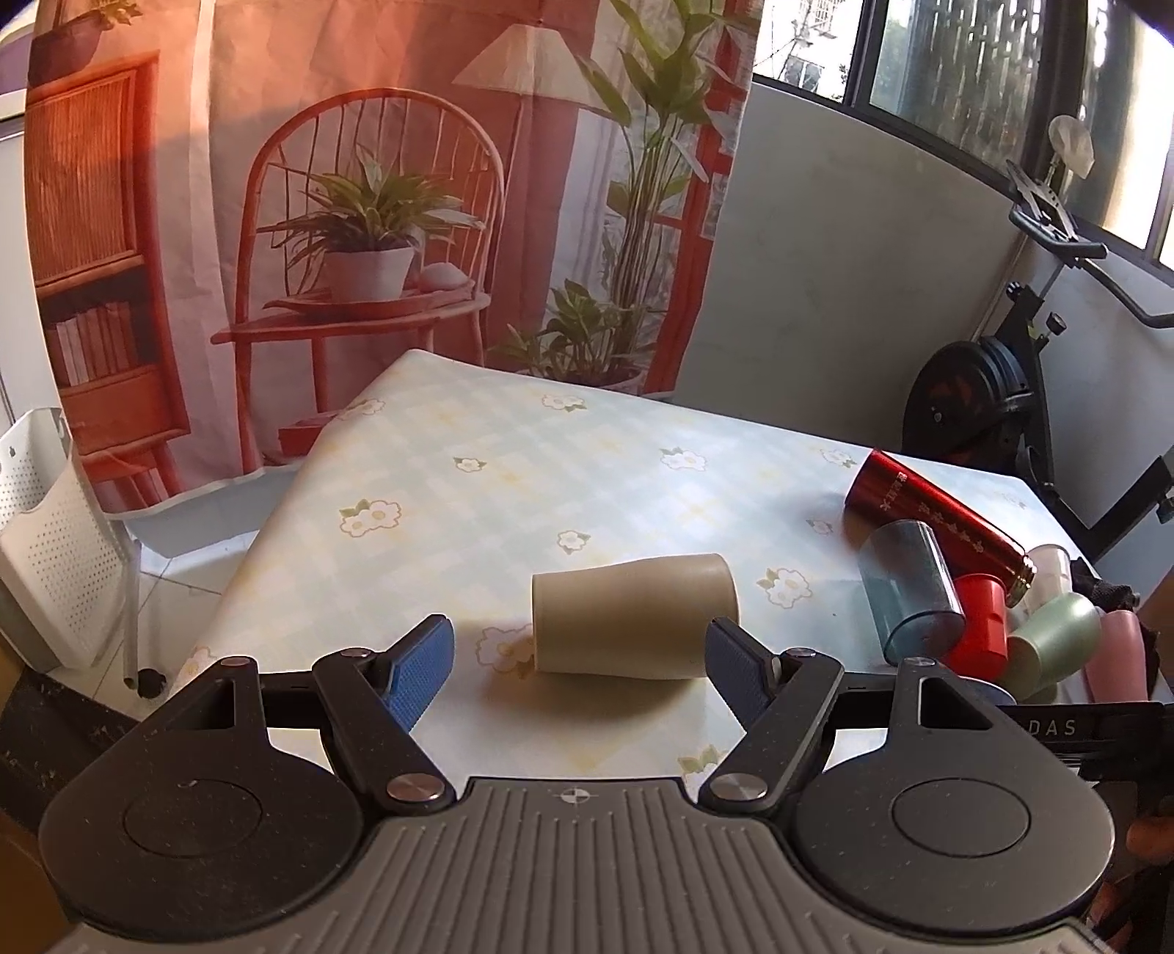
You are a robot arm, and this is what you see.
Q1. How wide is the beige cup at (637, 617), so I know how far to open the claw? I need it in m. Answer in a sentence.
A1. The real width of the beige cup at (637, 617) is roughly 0.061 m.

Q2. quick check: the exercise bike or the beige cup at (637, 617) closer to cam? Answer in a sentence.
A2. Depth-wise, of the exercise bike and the beige cup at (637, 617), the nearer is the beige cup.

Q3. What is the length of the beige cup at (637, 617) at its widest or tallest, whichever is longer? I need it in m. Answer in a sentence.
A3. The overall length of the beige cup at (637, 617) works out to 0.104 m.

